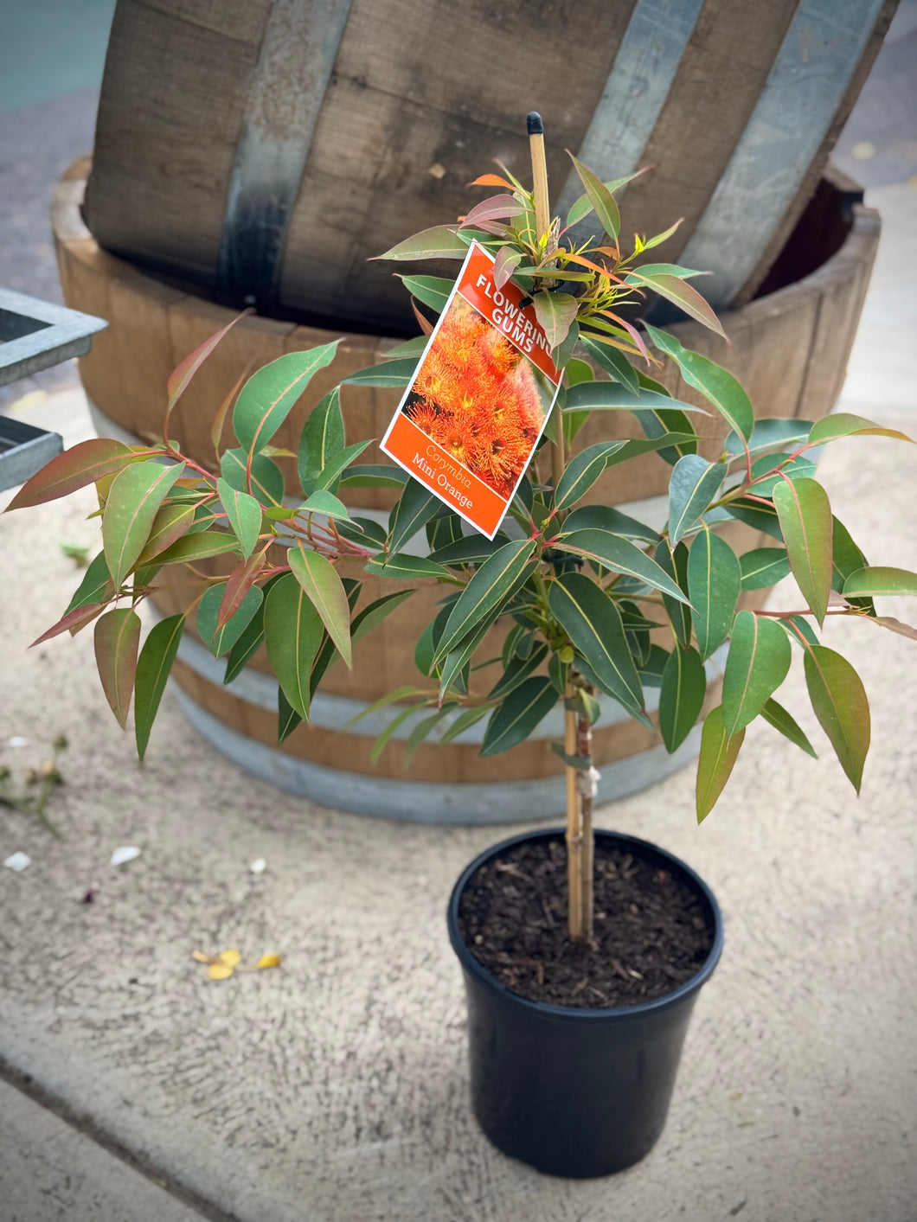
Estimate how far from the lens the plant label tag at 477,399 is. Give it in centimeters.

approx. 114.2 centimeters

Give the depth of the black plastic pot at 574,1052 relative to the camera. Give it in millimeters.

approx. 1428 millimeters

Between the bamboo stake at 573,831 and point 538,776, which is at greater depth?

point 538,776

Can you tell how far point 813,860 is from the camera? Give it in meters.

approx. 1.868 meters

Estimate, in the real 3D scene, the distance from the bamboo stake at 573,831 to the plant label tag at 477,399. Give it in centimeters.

approx. 45.0 centimeters

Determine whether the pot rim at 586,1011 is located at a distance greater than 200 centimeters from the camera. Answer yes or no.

no

